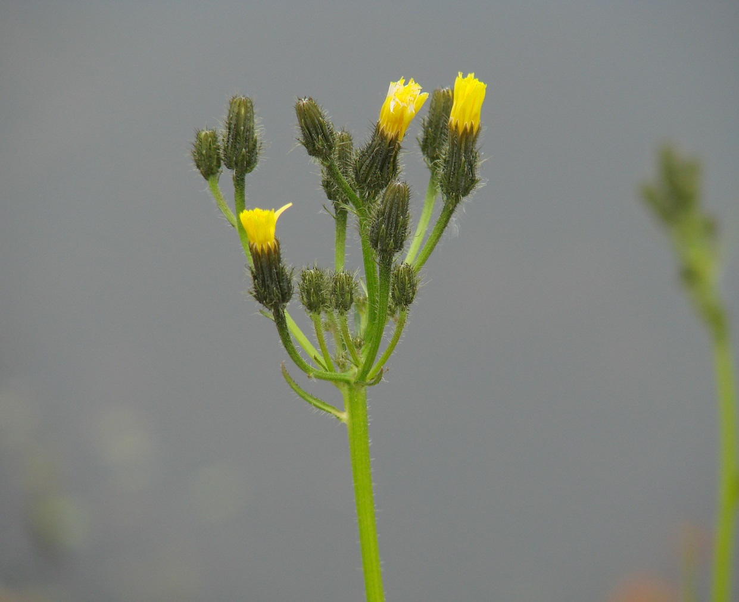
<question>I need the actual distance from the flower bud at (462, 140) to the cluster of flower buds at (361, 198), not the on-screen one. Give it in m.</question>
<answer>~0.015 meters</answer>
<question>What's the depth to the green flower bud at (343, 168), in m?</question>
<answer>Depth: 0.141 meters.</answer>
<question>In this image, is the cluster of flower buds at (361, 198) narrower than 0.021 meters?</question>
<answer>No</answer>
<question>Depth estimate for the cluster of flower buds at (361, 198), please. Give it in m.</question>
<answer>Maybe 0.139 meters.</answer>
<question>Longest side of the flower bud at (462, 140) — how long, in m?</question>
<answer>It comes to about 0.016 meters.</answer>
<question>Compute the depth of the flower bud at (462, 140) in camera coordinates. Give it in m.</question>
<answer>Somewhere near 0.141 meters.</answer>
